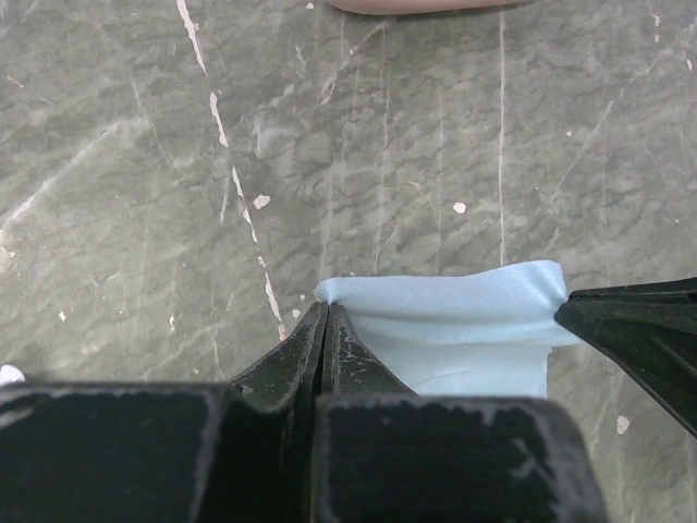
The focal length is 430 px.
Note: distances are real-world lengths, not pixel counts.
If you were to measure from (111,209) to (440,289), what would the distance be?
15.9cm

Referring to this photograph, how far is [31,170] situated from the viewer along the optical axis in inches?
7.79

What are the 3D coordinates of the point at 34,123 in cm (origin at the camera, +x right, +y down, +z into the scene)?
(-15.0, -6.7, 20.2)

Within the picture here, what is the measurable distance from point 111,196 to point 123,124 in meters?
0.04

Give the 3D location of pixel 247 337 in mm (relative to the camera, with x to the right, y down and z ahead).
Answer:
(-49, 36, 209)

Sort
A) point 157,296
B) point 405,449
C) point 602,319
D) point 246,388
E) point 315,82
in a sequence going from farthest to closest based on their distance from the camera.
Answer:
1. point 315,82
2. point 157,296
3. point 602,319
4. point 246,388
5. point 405,449

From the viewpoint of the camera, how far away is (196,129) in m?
0.22

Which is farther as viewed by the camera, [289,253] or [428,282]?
[289,253]

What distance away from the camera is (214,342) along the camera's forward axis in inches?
8.06

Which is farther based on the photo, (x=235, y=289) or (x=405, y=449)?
(x=235, y=289)

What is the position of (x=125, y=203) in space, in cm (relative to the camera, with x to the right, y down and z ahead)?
(-10.7, -3.0, 20.5)

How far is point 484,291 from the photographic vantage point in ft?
0.62

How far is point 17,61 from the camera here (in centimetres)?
20.4

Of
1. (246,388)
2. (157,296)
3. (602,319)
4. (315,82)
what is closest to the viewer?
(246,388)

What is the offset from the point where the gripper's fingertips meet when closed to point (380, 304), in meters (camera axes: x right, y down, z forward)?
(0.012, -0.003, 0.017)

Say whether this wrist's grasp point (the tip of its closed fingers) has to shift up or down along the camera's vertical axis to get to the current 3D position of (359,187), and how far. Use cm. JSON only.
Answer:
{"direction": "up", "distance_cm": 6.1}

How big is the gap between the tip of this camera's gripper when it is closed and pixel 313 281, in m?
0.07

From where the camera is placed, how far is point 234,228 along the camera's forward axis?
0.21 metres

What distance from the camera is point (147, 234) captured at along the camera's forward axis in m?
0.20

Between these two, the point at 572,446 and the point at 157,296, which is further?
the point at 157,296

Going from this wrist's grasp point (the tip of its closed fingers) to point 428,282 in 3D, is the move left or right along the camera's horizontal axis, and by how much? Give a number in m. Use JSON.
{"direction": "right", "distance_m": 0.033}

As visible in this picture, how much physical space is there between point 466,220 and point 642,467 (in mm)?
178

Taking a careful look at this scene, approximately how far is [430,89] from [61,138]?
7.87 inches

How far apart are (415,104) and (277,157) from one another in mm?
90

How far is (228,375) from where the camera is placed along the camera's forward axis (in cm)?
20.4

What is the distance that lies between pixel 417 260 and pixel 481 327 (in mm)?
58

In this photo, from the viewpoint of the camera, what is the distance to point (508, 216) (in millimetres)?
253
